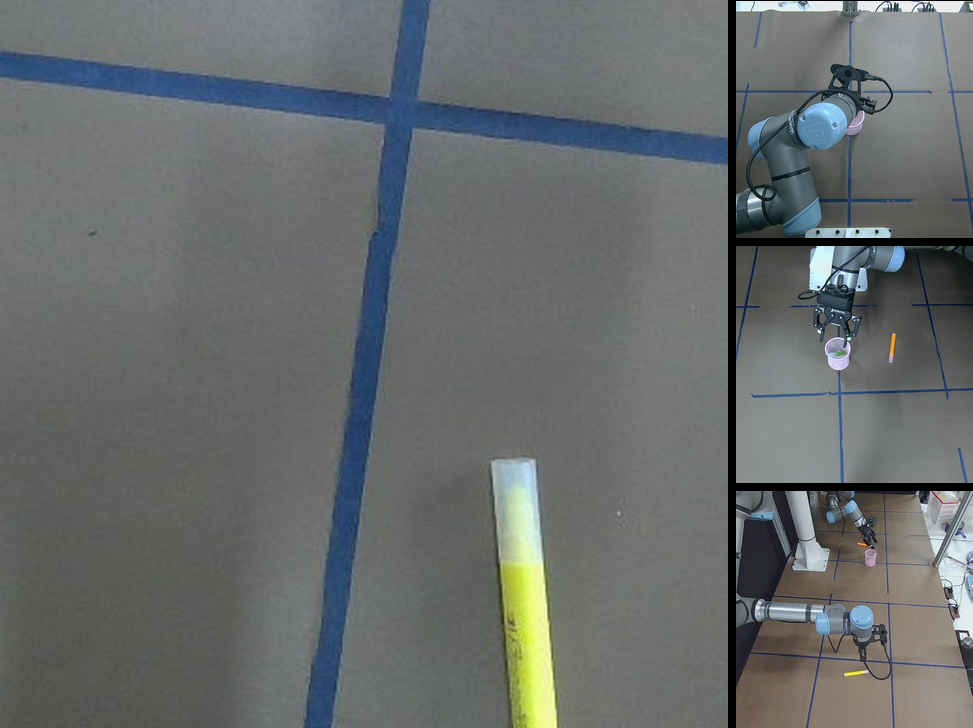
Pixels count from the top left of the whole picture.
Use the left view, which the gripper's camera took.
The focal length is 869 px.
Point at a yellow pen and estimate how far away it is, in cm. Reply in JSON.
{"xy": [526, 621], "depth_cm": 31.1}
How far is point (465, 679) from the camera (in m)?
0.320
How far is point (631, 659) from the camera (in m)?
0.318
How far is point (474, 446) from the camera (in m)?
0.323
